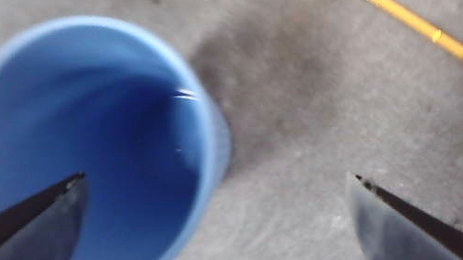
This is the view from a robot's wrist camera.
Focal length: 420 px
Input: Tell me whether the cup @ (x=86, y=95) is above or below the gripper axis in the wrist view, and how far. Measure in centimeters.
Output: up: 1.3
Input: Does the cup lie left or right of the jaws?
Output: left
Input: How far ahead along the tool axis is the cup from the TCP? Measure in centimeters.
Output: 4.9
